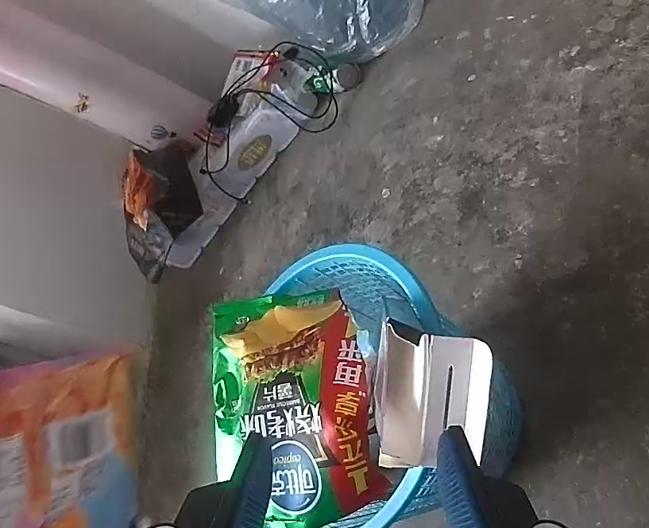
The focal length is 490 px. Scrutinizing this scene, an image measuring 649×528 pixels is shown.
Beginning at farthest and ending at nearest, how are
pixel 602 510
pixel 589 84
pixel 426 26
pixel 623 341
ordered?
pixel 426 26
pixel 589 84
pixel 623 341
pixel 602 510

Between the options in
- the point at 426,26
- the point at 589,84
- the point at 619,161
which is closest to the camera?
the point at 619,161

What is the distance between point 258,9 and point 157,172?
38.7cm

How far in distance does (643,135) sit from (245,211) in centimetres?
79.2

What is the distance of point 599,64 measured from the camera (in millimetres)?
516

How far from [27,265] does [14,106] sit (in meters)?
0.507

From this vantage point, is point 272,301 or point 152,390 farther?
point 152,390

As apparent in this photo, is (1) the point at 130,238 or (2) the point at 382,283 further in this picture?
(1) the point at 130,238

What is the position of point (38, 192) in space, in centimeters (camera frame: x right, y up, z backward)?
(-76.7, 21.2, -114.8)

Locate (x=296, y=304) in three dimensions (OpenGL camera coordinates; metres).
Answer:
(-0.025, -0.035, -0.434)

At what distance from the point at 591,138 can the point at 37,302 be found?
3.850 ft

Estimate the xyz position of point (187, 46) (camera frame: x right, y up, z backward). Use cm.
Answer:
(-34.7, 55.4, -111.6)

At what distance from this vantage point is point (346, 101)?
35.50 inches

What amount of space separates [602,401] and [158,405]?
3.175 ft

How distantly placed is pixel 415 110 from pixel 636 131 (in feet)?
1.204

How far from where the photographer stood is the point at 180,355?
3.479 feet

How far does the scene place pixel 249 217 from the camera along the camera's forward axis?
101.6 centimetres

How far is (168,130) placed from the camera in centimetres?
108.5

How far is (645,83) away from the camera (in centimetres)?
45.8

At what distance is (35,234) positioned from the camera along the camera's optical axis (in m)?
1.105

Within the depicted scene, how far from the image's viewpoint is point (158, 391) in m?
1.099

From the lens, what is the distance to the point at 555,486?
15.54 inches

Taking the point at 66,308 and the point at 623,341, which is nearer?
the point at 623,341
